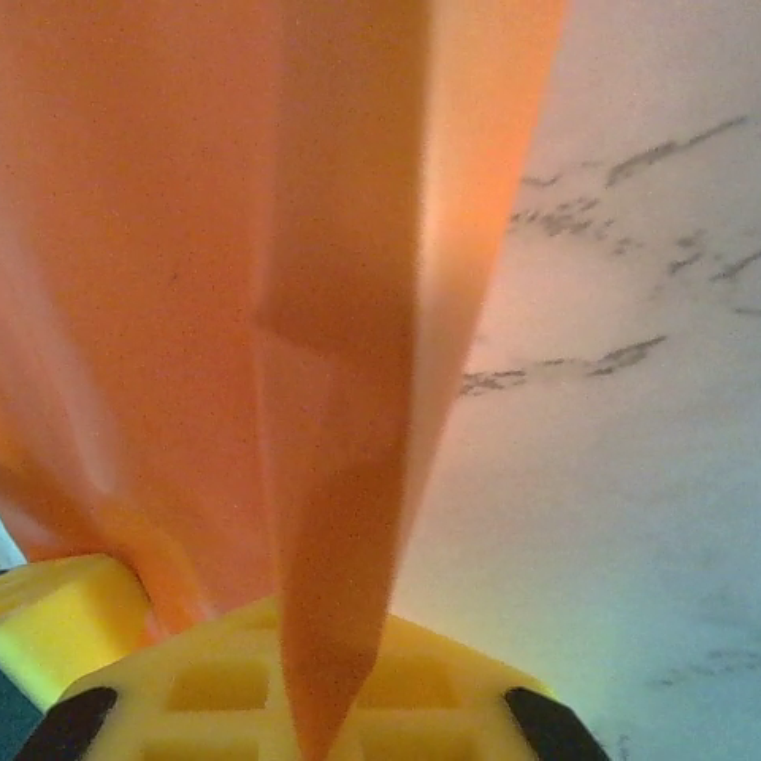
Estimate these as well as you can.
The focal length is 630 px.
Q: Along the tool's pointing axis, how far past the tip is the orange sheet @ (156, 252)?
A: approx. 4.1 centimetres
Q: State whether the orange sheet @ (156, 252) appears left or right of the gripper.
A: left
